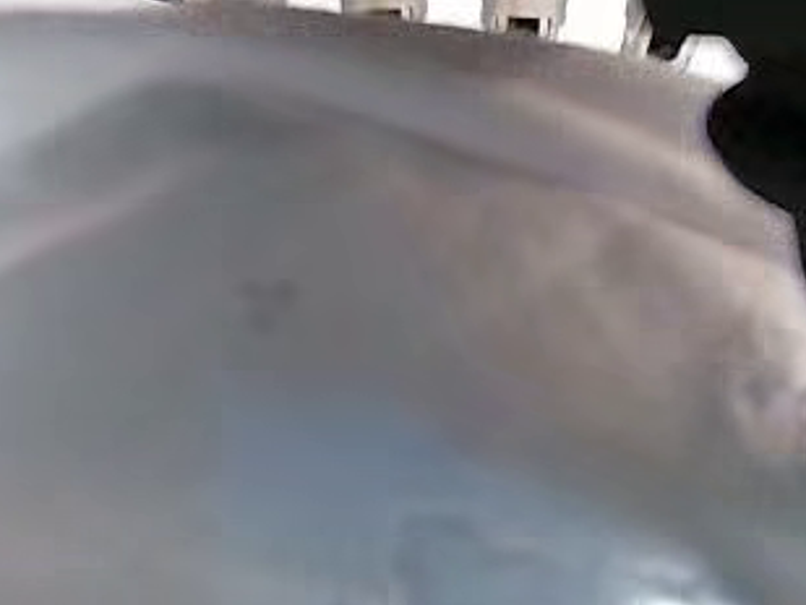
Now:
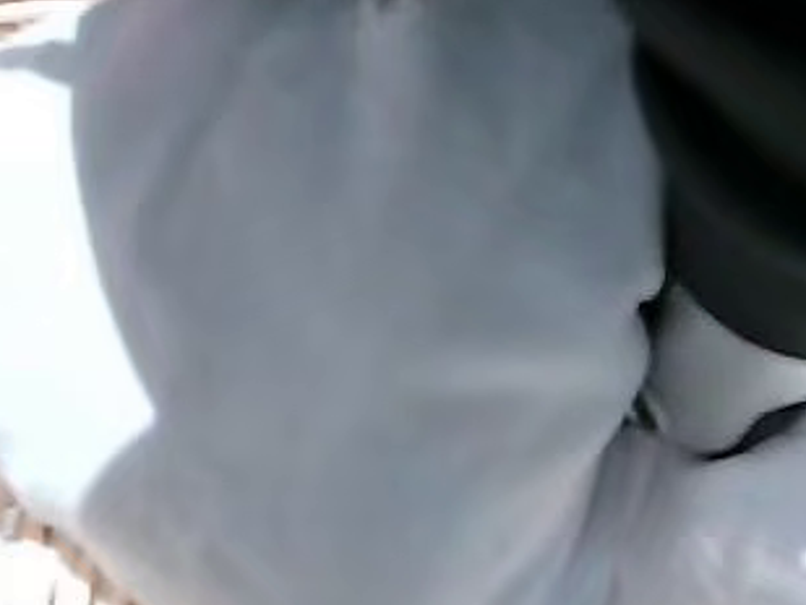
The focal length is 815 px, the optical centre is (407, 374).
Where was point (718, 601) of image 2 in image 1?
out of view
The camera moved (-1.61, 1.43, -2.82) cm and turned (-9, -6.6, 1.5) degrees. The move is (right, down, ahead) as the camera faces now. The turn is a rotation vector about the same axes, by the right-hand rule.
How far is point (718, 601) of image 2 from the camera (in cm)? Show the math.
Same point in image 1: out of view, so can't triangulate
Depth ≈ 9.2 cm
